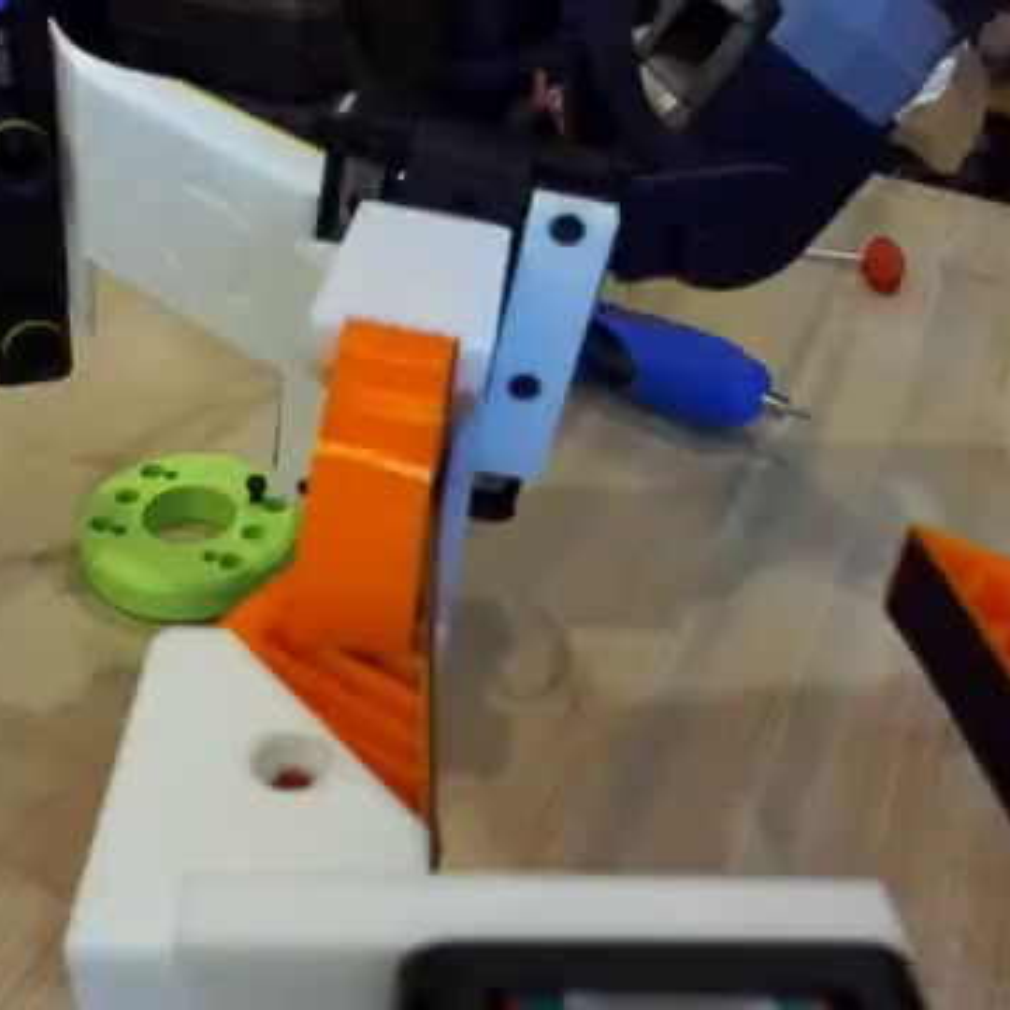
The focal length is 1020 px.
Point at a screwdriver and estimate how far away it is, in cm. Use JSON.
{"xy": [680, 363], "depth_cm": 51.5}
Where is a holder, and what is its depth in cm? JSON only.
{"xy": [127, 562], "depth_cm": 39.1}
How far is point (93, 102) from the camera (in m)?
0.263
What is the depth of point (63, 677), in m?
0.369
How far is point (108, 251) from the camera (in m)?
0.285
